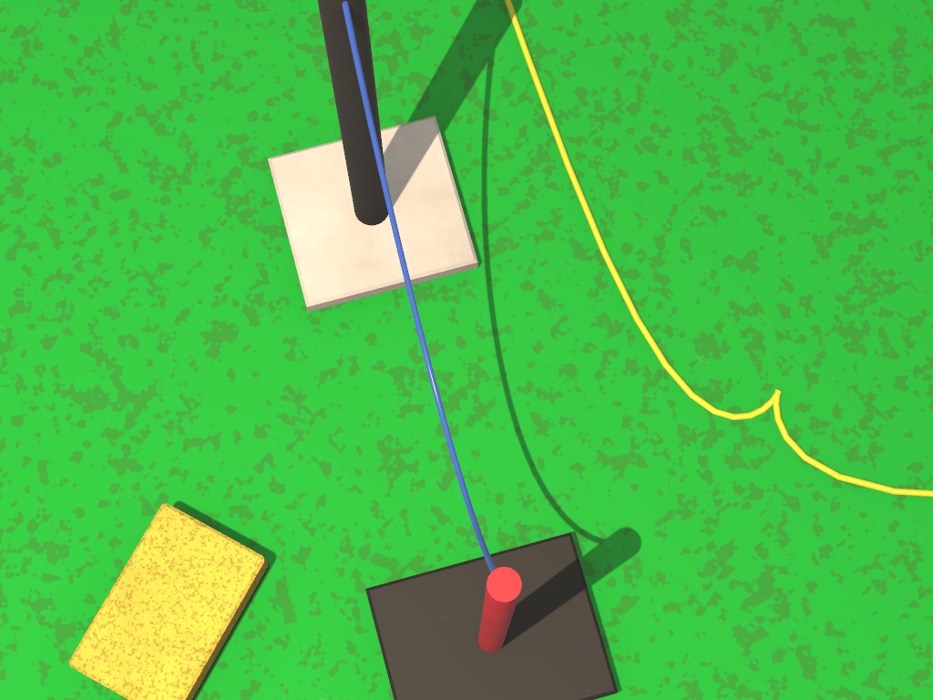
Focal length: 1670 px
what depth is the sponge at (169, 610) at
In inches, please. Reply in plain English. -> 38.0 in from the camera.
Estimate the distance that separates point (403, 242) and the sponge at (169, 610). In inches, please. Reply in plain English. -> 10.4 in or so.
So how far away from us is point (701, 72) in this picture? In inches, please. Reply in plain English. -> Around 42.8 in.
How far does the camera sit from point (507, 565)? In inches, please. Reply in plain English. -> That's 38.9 in.
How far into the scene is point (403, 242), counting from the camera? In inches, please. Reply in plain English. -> Maybe 40.9 in.
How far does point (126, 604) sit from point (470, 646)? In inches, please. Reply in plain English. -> Roughly 7.9 in in a straight line.
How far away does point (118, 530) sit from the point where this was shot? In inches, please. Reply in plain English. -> 39.7 in from the camera.
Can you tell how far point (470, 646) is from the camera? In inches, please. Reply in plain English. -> I'd estimate 38.5 in.
